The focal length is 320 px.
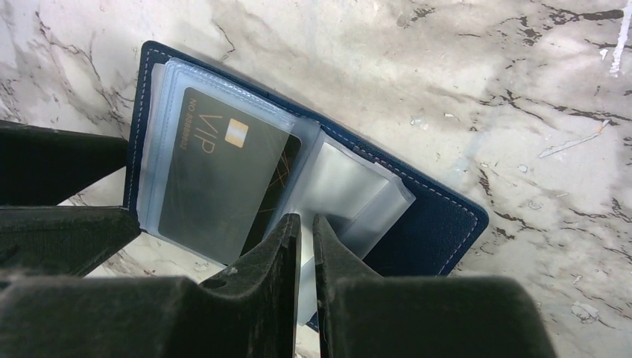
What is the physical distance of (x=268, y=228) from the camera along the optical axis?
155 millimetres

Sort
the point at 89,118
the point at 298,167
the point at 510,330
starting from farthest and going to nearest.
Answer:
the point at 89,118, the point at 298,167, the point at 510,330

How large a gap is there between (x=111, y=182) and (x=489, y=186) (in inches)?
9.09

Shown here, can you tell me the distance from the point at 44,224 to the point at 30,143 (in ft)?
0.23

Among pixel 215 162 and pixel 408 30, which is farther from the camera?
pixel 215 162

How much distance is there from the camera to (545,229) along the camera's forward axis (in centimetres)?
11.4

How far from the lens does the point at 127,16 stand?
0.562 ft

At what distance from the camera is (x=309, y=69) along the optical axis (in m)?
0.14

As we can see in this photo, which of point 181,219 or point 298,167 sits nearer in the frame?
point 298,167

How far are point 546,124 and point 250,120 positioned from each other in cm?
10.8

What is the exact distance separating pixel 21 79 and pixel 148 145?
0.17m

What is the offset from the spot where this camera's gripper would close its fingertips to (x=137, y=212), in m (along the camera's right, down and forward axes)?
(-0.093, -0.001, 0.025)

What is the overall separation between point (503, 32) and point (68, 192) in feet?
0.69

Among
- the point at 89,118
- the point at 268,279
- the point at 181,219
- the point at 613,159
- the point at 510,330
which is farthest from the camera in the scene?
the point at 89,118

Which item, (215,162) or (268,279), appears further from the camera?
(215,162)

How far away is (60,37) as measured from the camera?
202 millimetres

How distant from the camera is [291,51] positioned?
13.6 centimetres

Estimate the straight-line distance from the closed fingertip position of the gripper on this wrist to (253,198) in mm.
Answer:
27

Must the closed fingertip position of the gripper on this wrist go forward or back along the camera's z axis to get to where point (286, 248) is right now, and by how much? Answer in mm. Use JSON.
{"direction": "back", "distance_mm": 46}

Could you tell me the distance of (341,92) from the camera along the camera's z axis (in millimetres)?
132

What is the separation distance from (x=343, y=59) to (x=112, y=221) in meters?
0.11

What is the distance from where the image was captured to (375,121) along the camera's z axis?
129mm

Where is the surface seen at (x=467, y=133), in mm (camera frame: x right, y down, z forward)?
(54, -17, 116)

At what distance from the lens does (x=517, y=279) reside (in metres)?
0.12

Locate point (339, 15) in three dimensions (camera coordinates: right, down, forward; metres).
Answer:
(0.008, -0.063, 0.123)

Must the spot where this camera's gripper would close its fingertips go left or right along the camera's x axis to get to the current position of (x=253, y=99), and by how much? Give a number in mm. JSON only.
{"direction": "left", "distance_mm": 22}

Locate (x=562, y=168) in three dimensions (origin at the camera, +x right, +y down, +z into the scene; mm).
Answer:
(81, -4, 106)
